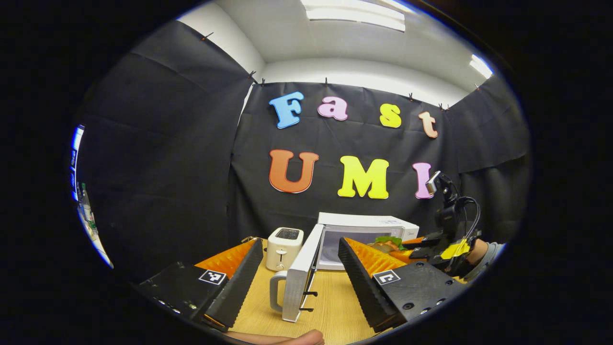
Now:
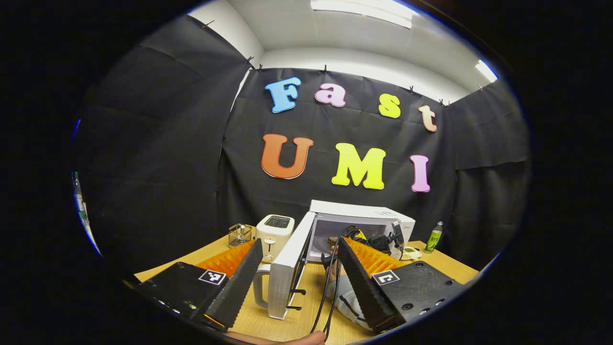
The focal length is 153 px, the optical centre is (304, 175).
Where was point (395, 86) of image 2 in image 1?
[394, 94]
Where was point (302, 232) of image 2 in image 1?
[312, 242]
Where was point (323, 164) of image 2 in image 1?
[329, 177]
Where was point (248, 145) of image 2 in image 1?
[255, 160]
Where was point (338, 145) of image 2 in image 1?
[342, 158]
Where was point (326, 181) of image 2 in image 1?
[332, 194]
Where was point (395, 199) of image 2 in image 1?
[400, 207]
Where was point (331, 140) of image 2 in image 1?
[335, 153]
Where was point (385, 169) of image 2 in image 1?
[389, 179]
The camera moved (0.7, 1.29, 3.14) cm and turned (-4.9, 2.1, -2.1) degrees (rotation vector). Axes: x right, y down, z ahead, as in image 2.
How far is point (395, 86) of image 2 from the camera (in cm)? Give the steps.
Match in image 1: (394, 94)
Lens distortion: too large to triangulate
Estimated depth ≈ 89.8 cm
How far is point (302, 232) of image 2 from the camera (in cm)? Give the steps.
Match in image 1: (312, 242)
Lens distortion: too large to triangulate
Estimated depth ≈ 29.3 cm
